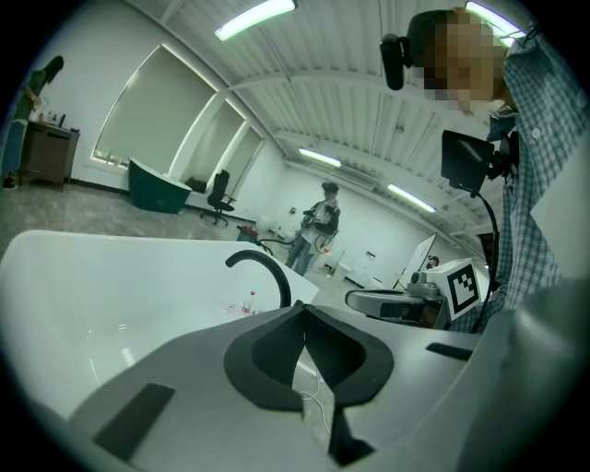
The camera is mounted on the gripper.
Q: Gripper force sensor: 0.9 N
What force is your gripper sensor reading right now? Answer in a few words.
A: 0.9 N
Q: What's the depth to the spout located at (275,269)? (in metres) Round it.
A: 0.3 m.
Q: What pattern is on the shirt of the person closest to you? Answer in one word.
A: Plaid
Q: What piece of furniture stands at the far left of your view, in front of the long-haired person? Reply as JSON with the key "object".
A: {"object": "brown cabinet"}
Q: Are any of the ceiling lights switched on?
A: Yes, several ceiling lights are on.
Q: Estimate the true distance between the spout located at (275,269) and point (276,219). (in metres) Round it.
A: 4.7 m.
Q: Along the viewing direction, how far away is point (359,123)? (in metres) Round it.
A: 1.9 m.
Q: What's the distance from my viewpoint to point (350,202)? (in metres) Round it.
A: 4.0 m.
